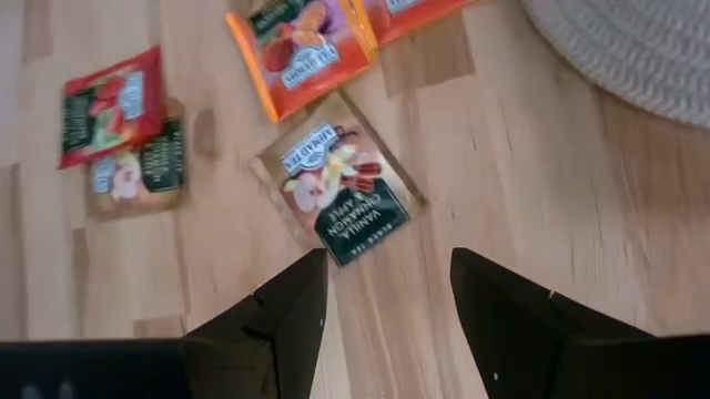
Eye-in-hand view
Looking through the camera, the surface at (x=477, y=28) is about 17.0 centimeters away.
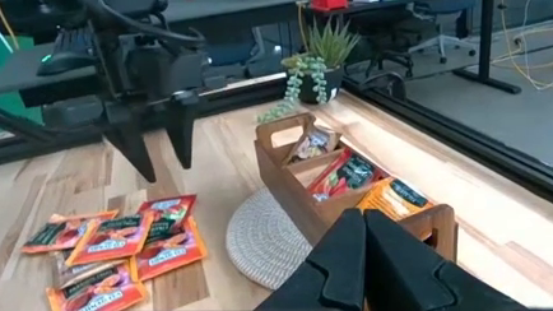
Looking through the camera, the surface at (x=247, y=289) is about 33.8 centimeters away.
